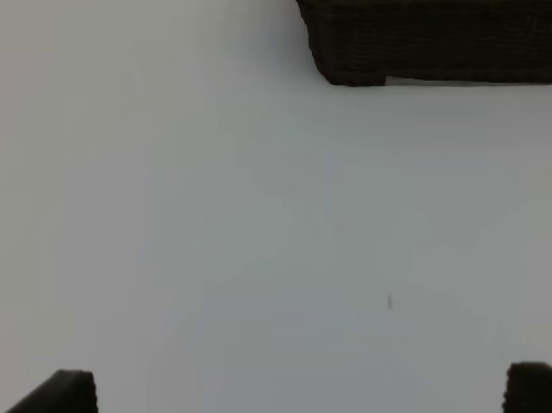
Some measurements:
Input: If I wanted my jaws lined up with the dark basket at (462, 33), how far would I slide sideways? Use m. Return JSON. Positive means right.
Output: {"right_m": 0.134}
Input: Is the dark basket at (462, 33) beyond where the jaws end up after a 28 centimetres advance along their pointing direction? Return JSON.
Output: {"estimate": true}
